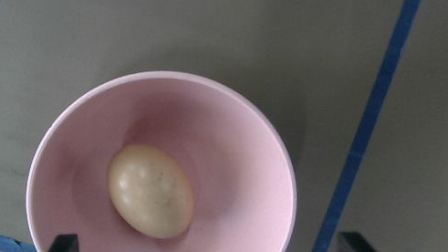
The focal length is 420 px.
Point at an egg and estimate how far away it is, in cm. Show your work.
Pixel: (150, 188)
Edge pixels: (119, 150), (181, 232)
Span in pixels = sqrt((181 - 119)^2 + (232 - 150)^2) = 103 px
Real span ≈ 5.9 cm
Distance from the camera = focal length * real span / span in pixels = 420 * 5.9 / 103 = 24.1 cm
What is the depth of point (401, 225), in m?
0.275
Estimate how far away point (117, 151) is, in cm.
24.9
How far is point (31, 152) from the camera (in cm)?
26.2
